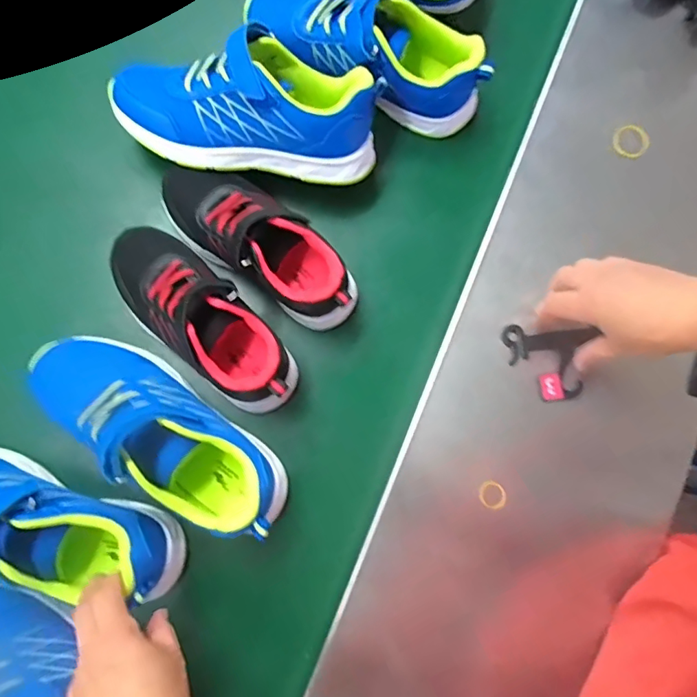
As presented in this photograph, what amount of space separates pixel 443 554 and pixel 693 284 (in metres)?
0.29

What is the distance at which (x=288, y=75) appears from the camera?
472 mm

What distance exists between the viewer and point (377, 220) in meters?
0.52

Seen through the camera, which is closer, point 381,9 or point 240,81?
point 240,81

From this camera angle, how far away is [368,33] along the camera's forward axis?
44.4 cm

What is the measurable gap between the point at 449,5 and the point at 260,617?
604mm

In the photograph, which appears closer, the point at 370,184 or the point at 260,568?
the point at 260,568

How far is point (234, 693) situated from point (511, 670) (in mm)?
240

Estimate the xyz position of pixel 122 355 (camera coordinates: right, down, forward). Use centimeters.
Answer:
(-19.8, 0.6, 44.6)

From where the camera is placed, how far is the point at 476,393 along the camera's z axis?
466 mm

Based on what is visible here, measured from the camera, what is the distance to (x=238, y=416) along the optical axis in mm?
469

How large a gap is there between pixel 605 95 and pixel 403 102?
0.21 m

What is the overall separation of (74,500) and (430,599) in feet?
1.01

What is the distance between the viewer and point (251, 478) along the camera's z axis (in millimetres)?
401

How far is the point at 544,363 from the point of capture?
0.46m

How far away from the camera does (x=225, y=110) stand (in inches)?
17.30

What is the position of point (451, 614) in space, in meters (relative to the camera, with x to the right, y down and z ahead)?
(0.090, 0.231, 0.443)

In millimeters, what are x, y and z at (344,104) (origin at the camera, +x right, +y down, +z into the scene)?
(-3, -206, 430)

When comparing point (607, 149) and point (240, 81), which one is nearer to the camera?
point (240, 81)

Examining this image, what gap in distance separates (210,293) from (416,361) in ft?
0.67

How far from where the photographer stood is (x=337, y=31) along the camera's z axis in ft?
1.52
